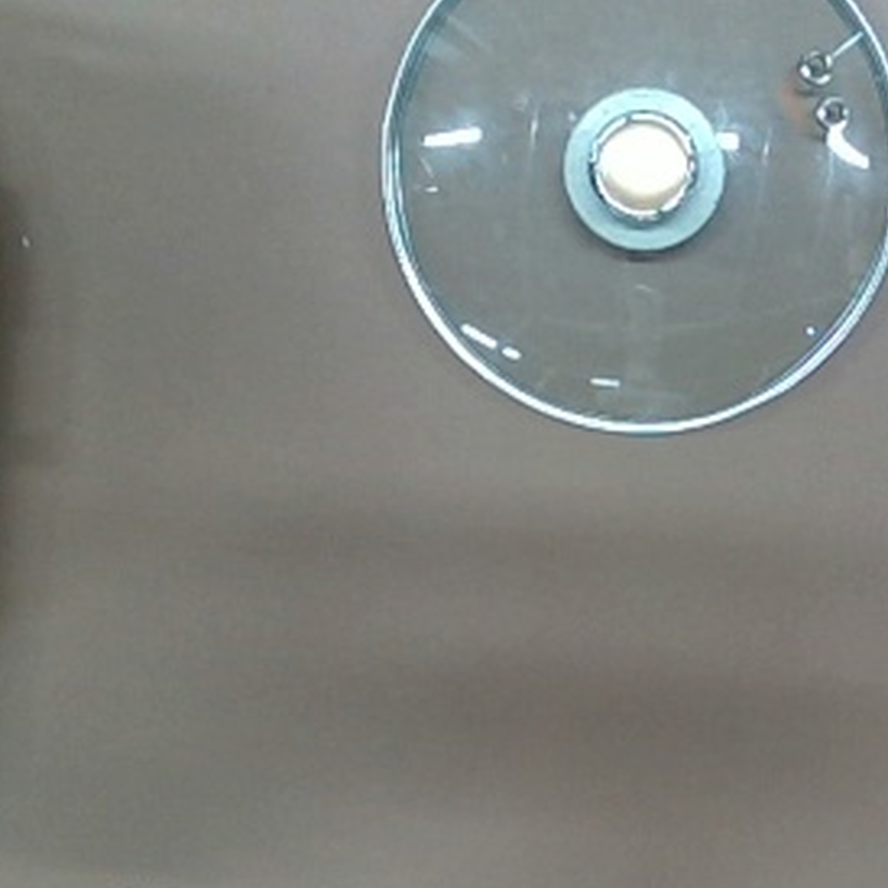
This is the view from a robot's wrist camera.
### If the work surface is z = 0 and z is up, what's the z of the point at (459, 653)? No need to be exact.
around 0 millimeters

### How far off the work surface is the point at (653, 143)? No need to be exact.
around 59 millimeters

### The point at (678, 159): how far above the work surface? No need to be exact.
around 56 millimeters

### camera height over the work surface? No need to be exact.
around 591 millimeters

